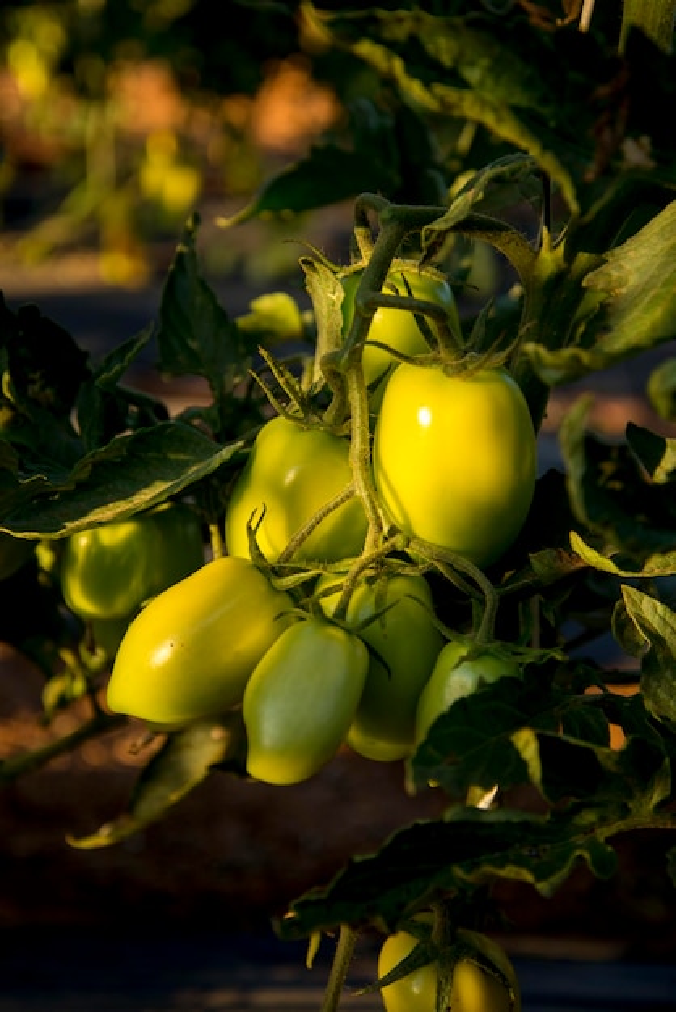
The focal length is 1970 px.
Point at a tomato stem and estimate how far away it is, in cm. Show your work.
Location: (476, 577)
Edges: (419, 539), (494, 636)
Span in pixels = √((494 - 419)² + (636 - 539)²) = 123 px
Real span ≈ 4.1 cm
Distance = focal length × real span / span in pixels = 1970 × 4.1 / 123 = 65.7 cm
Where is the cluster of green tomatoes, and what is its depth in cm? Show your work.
Location: (324, 565)
Edges: (164, 725), (508, 375)
Span in pixels = √((508 - 164)² + (725 - 375)²) = 491 px
Real span ≈ 17.0 cm
Distance = focal length × real span / span in pixels = 1970 × 17.0 / 491 = 68.2 cm
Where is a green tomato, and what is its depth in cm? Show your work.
Location: (456, 459)
Edges: (430, 367), (485, 565)
Span in pixels = √((485 - 430)² + (565 - 367)²) = 205 px
Real span ≈ 6.8 cm
Distance = focal length × real span / span in pixels = 1970 × 6.8 / 205 = 65.3 cm
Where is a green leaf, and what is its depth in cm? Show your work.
Location: (456, 864)
Edges: (278, 925), (621, 818)
Span in pixels = √((621 - 278)² + (925 - 818)²) = 359 px
Real span ≈ 11.7 cm
Distance = focal length × real span / span in pixels = 1970 × 11.7 / 359 = 64.2 cm
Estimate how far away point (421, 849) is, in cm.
64.1
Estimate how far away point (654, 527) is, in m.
0.61
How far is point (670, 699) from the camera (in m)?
0.67
